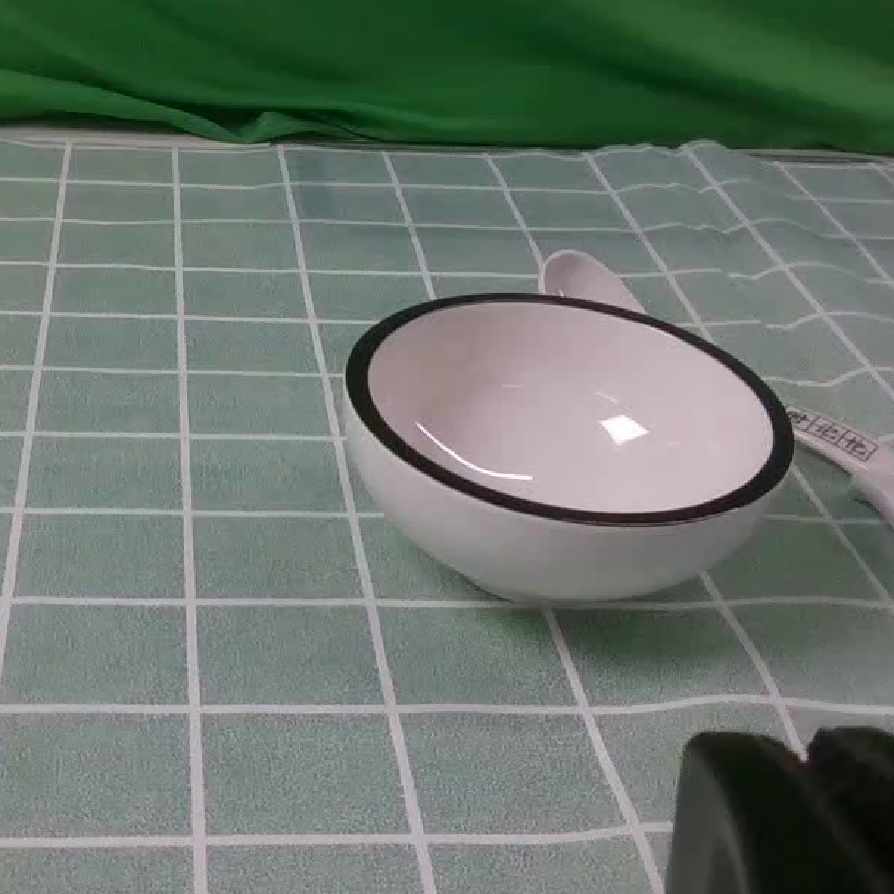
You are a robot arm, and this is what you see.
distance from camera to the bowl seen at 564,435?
approx. 39 cm

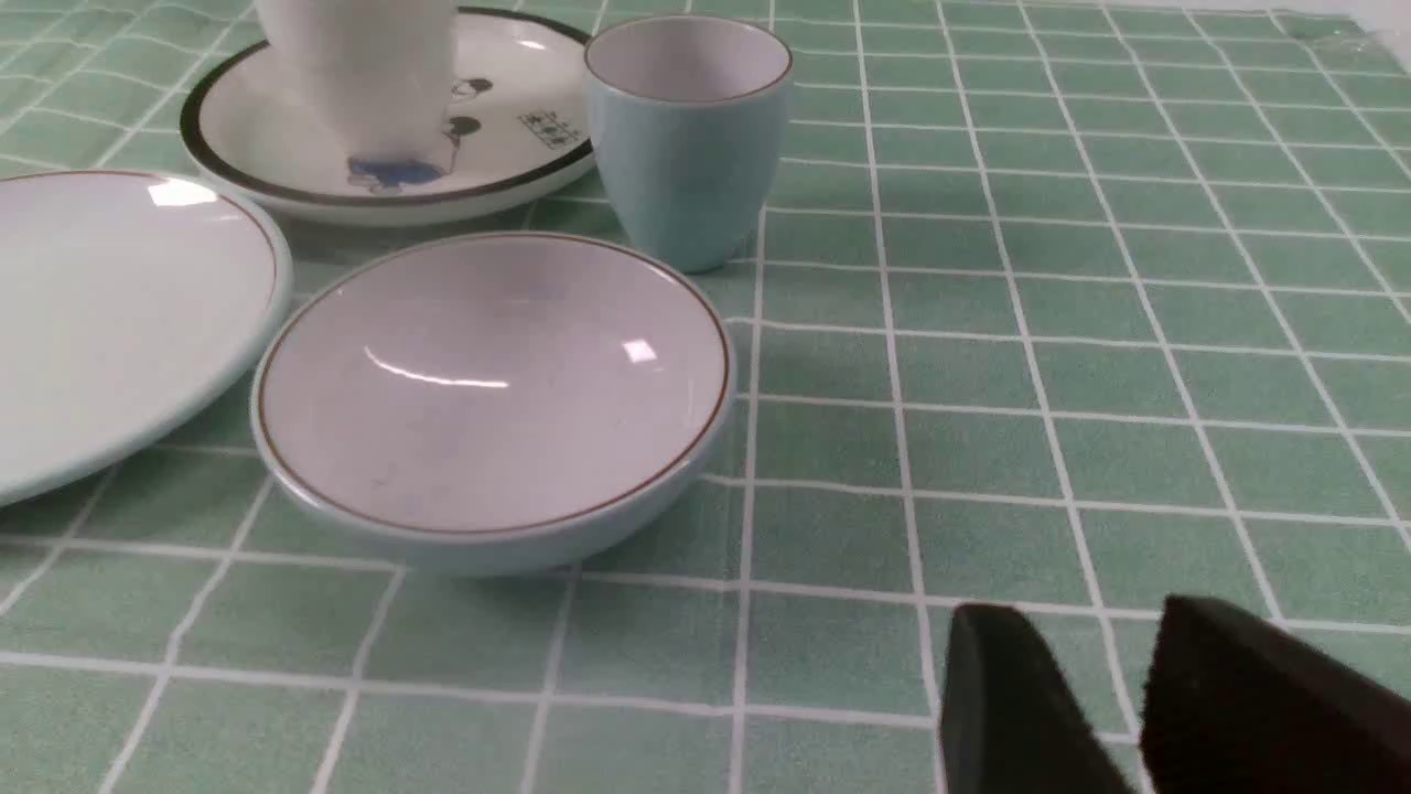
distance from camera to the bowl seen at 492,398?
approx. 33 cm

